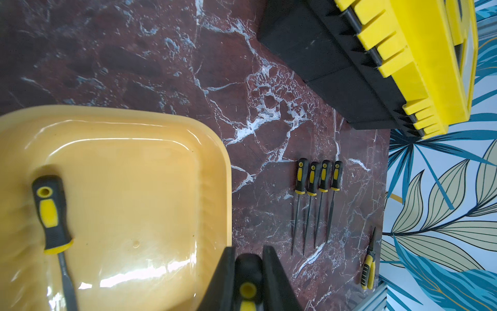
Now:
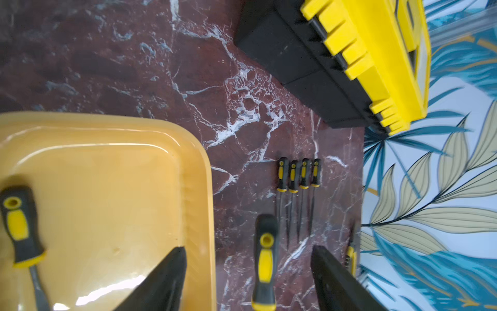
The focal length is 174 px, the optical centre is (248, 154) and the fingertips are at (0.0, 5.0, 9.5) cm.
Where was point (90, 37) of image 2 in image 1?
[118, 32]
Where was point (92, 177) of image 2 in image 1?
[116, 170]
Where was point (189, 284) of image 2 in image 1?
[202, 280]
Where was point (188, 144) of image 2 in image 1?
[208, 141]
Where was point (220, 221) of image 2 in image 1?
[236, 220]
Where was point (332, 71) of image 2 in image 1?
[363, 68]
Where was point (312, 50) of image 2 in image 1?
[342, 44]
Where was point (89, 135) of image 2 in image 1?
[115, 129]
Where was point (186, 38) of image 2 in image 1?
[209, 33]
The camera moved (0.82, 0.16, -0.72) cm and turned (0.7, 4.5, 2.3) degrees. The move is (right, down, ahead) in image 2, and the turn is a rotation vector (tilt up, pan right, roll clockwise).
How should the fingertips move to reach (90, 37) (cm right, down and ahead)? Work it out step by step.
Match in image 1: (118, 32)
Lens distortion: small
Corrected for the turn = (118, 32) rotated by (-0.7, -4.5, -2.3) degrees = (91, 33)
Parallax in y = 33 - 37 = -4 px, too small to triangulate
Depth by eye ≈ 17.1 cm
Right of the camera ≈ -15.6 cm
Down from the camera ≈ -10.9 cm
From the fingertips = (right, down, depth) - fingertips = (-15.6, -10.9, 17.1) - (0.0, 5.0, 9.5) = (-15.6, -15.9, 7.6) cm
Between the fingers? no
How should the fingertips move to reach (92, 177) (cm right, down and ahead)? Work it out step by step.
Match in image 1: (116, 170)
Lens distortion: small
Corrected for the turn = (116, 170) rotated by (-0.7, -4.5, -2.3) degrees = (94, 179)
Parallax in x = 94 - 92 = 2 px, too small to triangulate
Depth by eye ≈ 16.9 cm
Right of the camera ≈ -15.2 cm
Down from the camera ≈ 2.0 cm
From the fingertips = (right, down, depth) - fingertips = (-15.2, 2.0, 16.9) - (0.0, 5.0, 9.5) = (-15.2, -3.0, 7.4) cm
Between the fingers? no
